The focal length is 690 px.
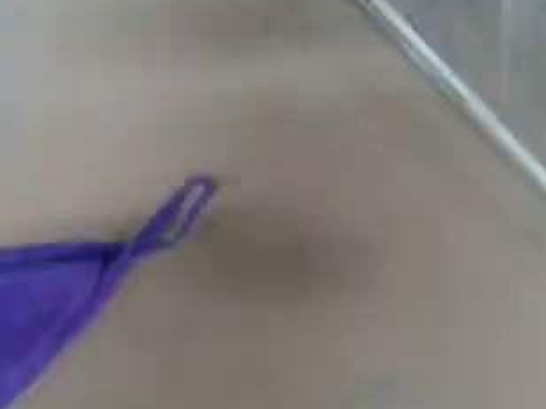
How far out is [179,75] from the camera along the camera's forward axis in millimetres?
273

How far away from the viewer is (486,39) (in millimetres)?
275

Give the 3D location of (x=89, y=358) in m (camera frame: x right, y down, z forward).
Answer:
(-0.087, 0.073, 0.314)

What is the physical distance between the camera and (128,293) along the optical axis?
0.30 meters

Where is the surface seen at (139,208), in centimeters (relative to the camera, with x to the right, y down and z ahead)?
(-5.7, 0.2, 29.0)

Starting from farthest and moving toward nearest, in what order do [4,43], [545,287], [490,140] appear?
[545,287] > [490,140] > [4,43]

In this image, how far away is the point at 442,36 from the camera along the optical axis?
27.3 cm

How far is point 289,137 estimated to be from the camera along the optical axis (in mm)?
284

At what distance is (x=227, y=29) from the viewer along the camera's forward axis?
26.8cm

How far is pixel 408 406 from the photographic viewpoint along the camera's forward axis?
0.33m

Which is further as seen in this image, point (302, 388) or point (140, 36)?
point (302, 388)

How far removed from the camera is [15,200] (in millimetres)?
286

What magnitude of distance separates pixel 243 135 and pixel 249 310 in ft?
0.27

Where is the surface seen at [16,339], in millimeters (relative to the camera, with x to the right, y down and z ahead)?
(-119, 63, 307)

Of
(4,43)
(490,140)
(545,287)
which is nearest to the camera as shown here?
(4,43)

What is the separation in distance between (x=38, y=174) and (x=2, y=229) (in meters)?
0.03

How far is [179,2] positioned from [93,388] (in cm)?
18.2

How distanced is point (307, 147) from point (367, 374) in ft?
0.38

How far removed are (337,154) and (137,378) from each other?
0.463 feet

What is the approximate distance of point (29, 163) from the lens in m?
0.28

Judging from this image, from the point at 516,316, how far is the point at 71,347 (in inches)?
8.10

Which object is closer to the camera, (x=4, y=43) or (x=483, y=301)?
(x=4, y=43)

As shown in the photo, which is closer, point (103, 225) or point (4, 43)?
point (4, 43)
